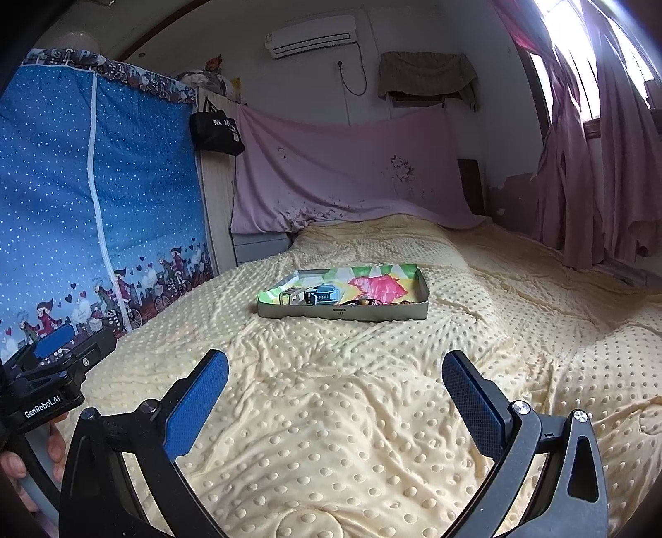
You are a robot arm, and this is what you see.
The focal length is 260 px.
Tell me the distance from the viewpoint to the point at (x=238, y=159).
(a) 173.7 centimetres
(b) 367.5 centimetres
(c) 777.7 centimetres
a

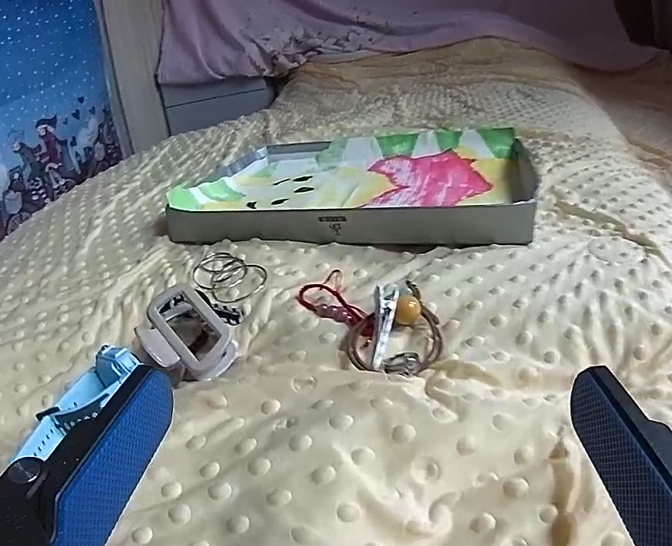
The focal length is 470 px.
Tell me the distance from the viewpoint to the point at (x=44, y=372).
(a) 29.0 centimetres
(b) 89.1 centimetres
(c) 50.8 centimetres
a

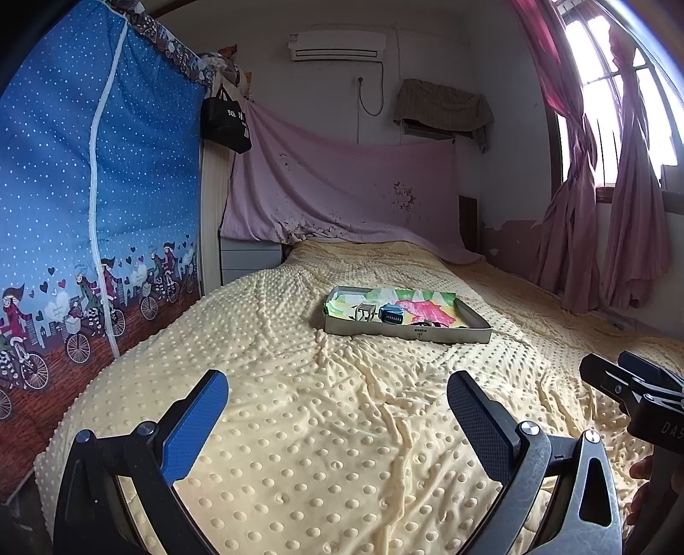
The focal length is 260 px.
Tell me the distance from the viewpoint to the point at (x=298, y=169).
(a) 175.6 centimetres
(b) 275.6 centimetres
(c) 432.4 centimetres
a

